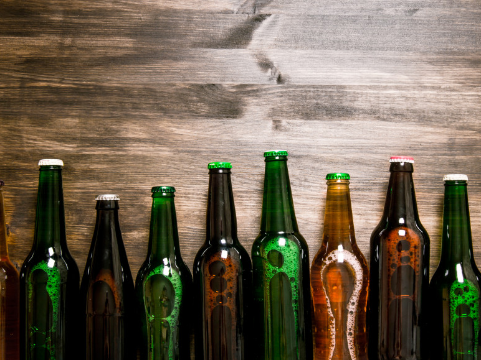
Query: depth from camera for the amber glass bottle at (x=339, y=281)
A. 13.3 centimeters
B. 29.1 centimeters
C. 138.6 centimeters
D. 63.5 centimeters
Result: D.
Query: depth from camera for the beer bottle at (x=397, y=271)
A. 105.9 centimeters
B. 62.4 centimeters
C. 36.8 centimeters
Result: B.
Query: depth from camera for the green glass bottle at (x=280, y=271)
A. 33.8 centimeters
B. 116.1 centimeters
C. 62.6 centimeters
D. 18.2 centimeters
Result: C.
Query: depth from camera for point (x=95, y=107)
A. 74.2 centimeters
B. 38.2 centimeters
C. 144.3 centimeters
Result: A.
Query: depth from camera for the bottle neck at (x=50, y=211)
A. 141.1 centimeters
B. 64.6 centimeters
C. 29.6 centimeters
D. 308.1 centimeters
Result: B.
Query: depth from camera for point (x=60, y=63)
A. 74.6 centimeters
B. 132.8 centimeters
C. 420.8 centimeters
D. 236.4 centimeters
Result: A.
